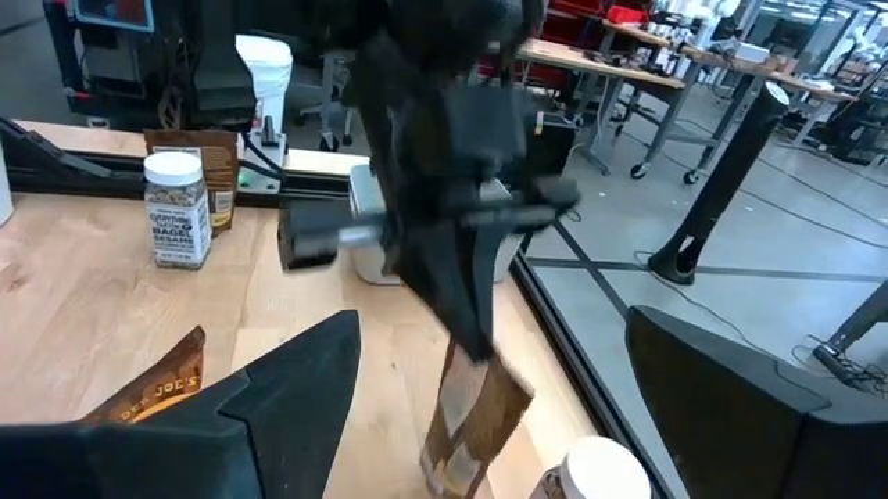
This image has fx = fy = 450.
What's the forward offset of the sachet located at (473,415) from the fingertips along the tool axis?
Around 3.9 inches to go.
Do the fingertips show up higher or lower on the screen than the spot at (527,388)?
In the shot, the fingertips appear higher than the spot at (527,388).
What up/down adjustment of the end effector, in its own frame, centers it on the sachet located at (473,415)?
It's 4.4 inches down in the gripper's frame.
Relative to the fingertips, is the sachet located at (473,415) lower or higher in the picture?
In the picture, the sachet located at (473,415) appears lower than the fingertips.
